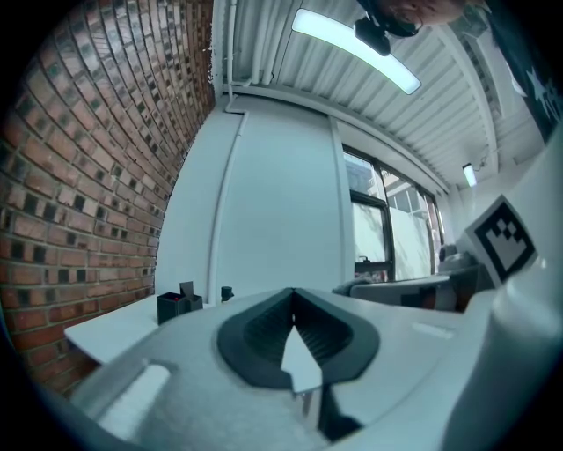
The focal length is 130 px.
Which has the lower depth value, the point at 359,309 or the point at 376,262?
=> the point at 359,309
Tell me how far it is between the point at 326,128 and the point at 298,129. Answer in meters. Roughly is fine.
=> 0.4 m
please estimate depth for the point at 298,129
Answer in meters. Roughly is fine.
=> 1.1 m
